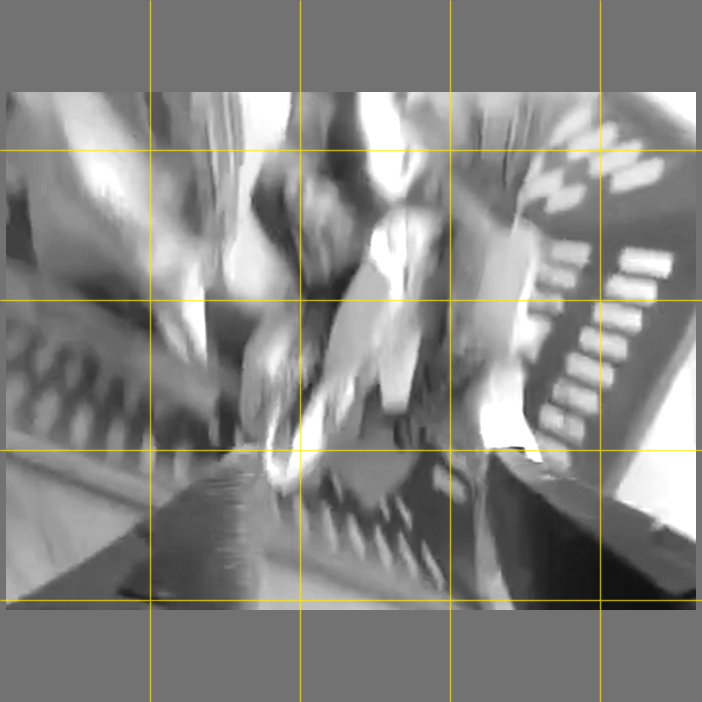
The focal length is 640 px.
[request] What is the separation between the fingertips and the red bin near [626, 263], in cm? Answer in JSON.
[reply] {"value_cm": 8.6}
